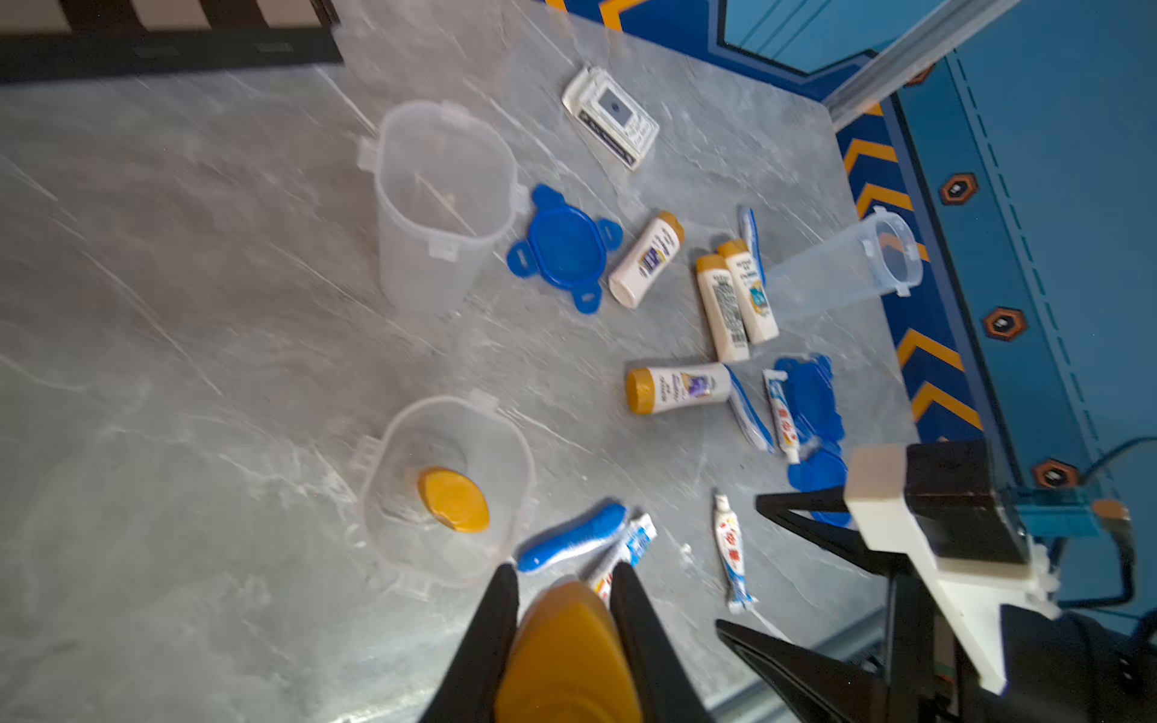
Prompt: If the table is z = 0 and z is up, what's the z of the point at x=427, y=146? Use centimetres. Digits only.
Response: 12

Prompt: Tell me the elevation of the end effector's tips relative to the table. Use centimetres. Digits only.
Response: 24

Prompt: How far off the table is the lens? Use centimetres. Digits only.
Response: 34

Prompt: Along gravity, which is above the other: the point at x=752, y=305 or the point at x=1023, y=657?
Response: point at x=1023, y=657

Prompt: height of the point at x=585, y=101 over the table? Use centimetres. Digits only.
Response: 2

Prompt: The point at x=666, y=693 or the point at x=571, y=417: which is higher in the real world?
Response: point at x=666, y=693

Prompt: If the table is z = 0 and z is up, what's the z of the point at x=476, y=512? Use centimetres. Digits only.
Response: 12

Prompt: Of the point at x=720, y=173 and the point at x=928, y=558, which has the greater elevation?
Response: point at x=928, y=558

